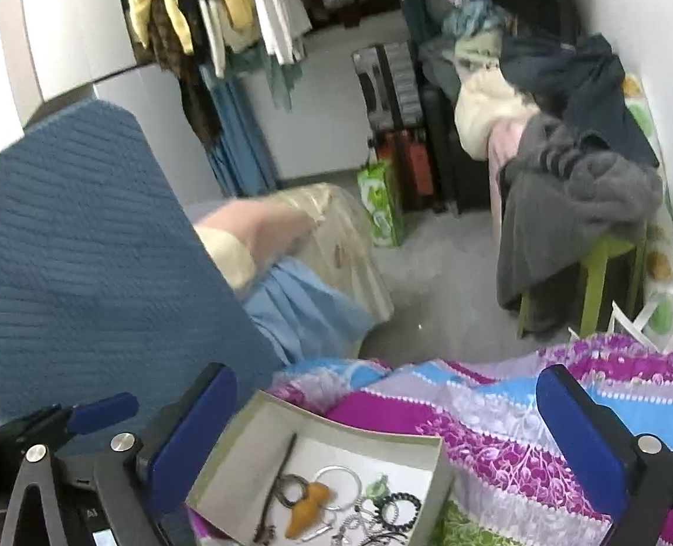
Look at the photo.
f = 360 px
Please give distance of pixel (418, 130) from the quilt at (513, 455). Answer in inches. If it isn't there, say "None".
56.3 inches
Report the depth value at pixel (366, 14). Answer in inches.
64.7 inches
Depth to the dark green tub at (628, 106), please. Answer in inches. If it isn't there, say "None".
None
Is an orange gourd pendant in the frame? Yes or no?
Yes
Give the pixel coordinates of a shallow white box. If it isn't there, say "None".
(245, 450)
